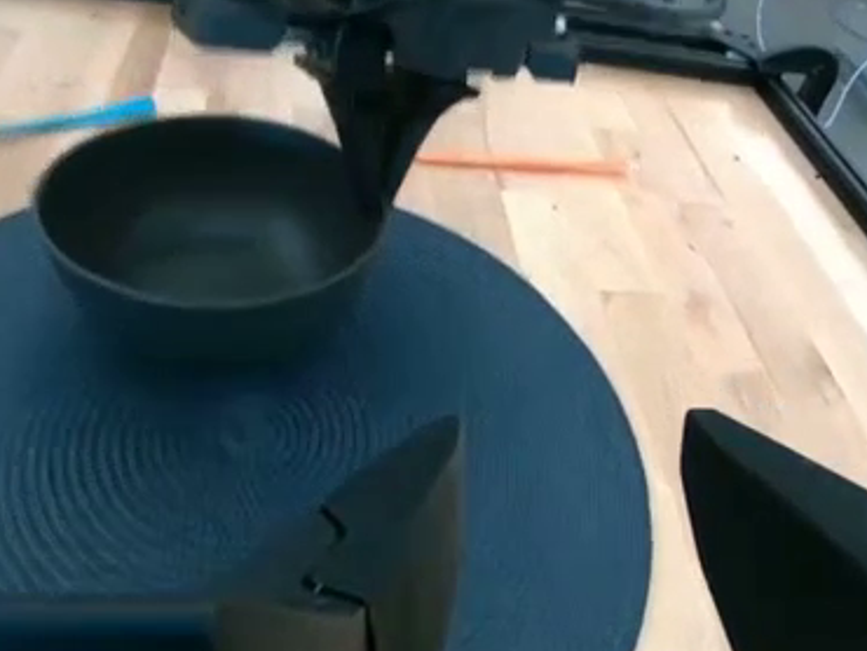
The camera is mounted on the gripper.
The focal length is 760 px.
Q1. Calculate the tool-frame translation, excluding approach, that aligns the gripper with the placemat @ (97, 497). Use millimeters. Just the number. Positive means left and down.
A1. [+173, +123]

Q2. The bowl @ (202, 237): left or right of the hand?
A2. left

Q3. From the tips of the fingers, how far forward along the approach axis is the bowl @ (202, 237)? Use millimeters. Just the number.
A3. 286

Q4. Report the depth value at the placemat @ (97, 497). Use millimeters. Just the number.
A4. 307

